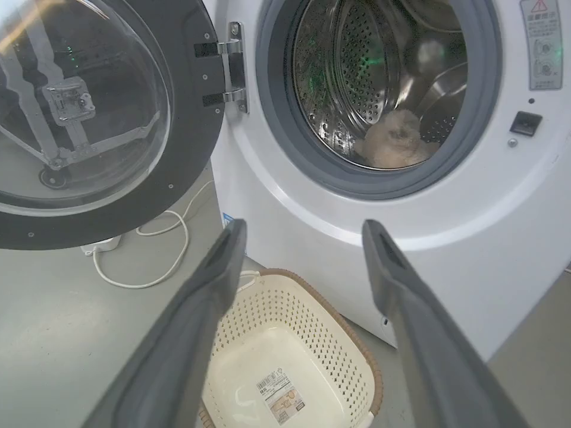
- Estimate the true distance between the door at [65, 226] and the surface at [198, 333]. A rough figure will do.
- I'd say 492 mm.
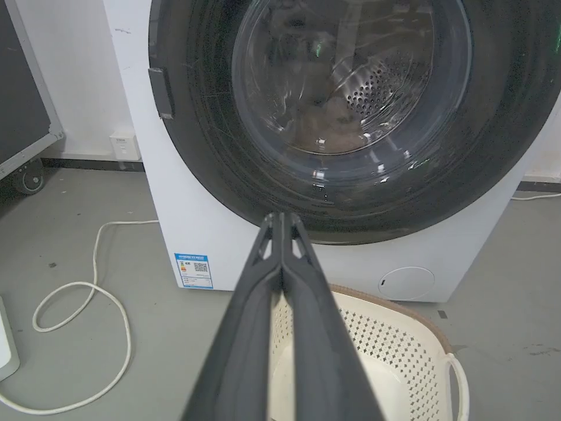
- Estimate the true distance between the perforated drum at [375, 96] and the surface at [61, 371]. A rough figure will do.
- I'd say 741 mm.
